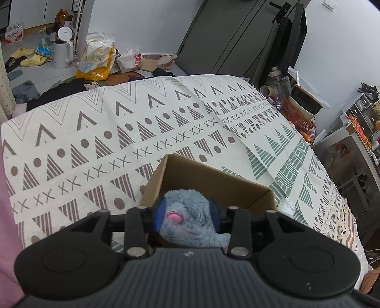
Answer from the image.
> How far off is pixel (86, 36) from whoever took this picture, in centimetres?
Around 77.4cm.
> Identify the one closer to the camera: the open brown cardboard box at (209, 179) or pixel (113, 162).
The open brown cardboard box at (209, 179).
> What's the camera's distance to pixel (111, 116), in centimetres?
Around 30.9cm.
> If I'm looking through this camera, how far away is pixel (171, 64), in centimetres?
Around 138.6cm.
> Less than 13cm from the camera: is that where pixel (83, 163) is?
No.
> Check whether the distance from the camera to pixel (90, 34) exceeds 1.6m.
No.
